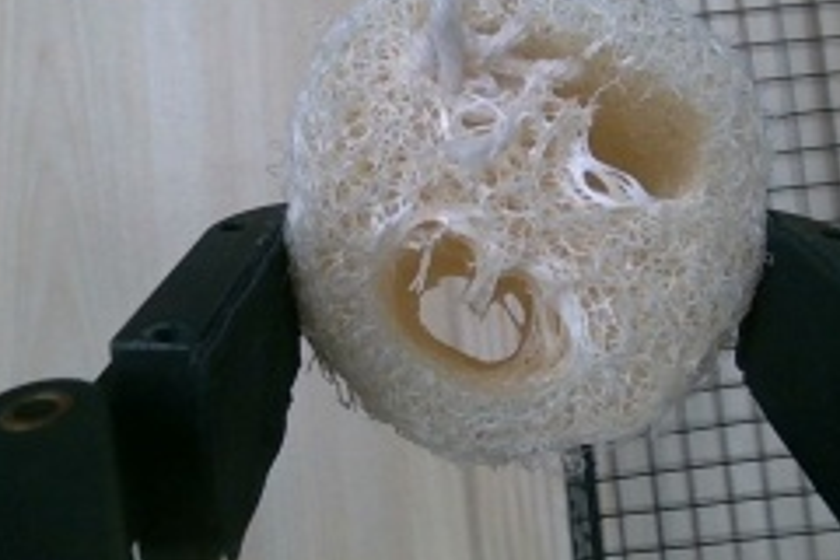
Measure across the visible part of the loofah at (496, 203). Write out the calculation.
Real span: about 5.4 cm
Opposite edges: (287, 192), (762, 217)
Span in pixels = sqrt((762 - 287)^2 + (217 - 192)^2) = 476 px
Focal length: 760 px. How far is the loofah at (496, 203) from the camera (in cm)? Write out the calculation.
Distance from the camera = focal length * real span / span in pixels = 760 * 5.4 / 476 = 8.6 cm
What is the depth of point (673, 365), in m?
0.084
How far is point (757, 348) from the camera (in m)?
0.092
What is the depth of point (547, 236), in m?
0.084
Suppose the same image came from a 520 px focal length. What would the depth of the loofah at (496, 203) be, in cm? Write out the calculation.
Distance from the camera = focal length * real span / span in pixels = 520 * 5.4 / 476 = 5.9 cm
